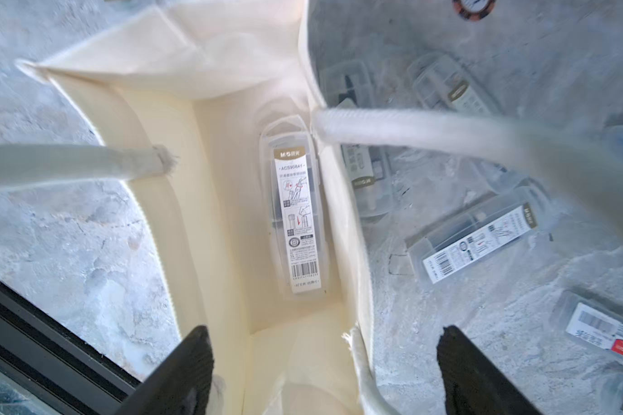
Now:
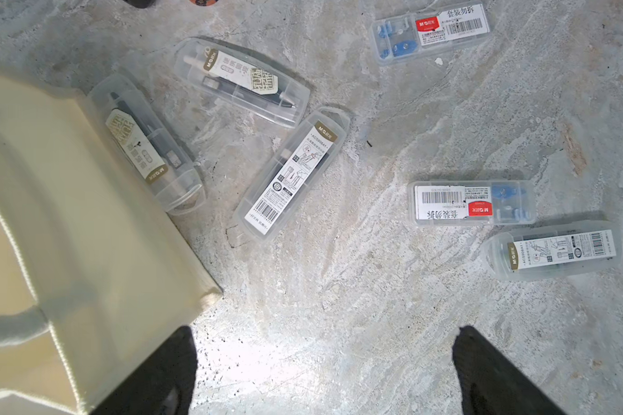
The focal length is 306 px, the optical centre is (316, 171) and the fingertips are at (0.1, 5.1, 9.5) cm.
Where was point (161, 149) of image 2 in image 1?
[373, 158]
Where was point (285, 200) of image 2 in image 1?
[464, 262]
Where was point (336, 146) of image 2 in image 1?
[529, 232]
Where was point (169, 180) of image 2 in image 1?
[370, 193]
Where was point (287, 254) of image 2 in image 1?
[433, 301]
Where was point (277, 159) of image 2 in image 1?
[470, 217]
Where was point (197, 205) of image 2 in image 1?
[377, 222]
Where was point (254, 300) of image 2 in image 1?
[389, 327]
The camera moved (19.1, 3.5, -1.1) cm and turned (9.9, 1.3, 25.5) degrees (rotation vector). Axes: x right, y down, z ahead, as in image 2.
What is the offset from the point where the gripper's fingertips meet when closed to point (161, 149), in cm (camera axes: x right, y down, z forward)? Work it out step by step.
In image 1: (373, 158)
Lens distortion: small
Without the rotation = (373, 158) rotated by (-9.9, -1.3, -25.5) degrees = (367, 187)
Shift in x = 367 - 161 = 206 px
Pixels from centre = 367 - 316 = 51 px
Depth = (focal length * move right - pixels from centre * move ahead) / shift = (306 * 19.1 - 51 * (-1.1)) / 206 = (5844.6 - (-56.1)) / 206 = 5900.7 / 206 = 28.6 cm
Right of the camera ~ -14.6 cm
Down from the camera ~ -1.9 cm
Offset = (right, down, depth) - fingertips = (-14.6, -1.9, 28.6) - (0.1, 5.1, 9.5) = (-14.7, -7.0, 19.1) cm
Between the fingers? no
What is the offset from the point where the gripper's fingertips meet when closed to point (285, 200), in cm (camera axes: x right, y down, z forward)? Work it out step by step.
In image 1: (464, 262)
Lens distortion: small
Without the rotation = (464, 262) rotated by (-9.9, -1.3, -25.5) degrees = (500, 244)
Shift in x = 500 - 285 = 215 px
Pixels from centre = 500 - 316 = 184 px
Depth = (focal length * move right - pixels from centre * move ahead) / shift = (306 * 19.1 - 184 * (-1.1)) / 215 = (5844.6 - (-202.4)) / 215 = 6047 / 215 = 28.1 cm
Right of the camera ~ -2.9 cm
Down from the camera ~ 2.5 cm
Offset = (right, down, depth) - fingertips = (-2.9, 2.5, 28.1) - (0.1, 5.1, 9.5) = (-3.0, -2.6, 18.6) cm
Between the fingers? no
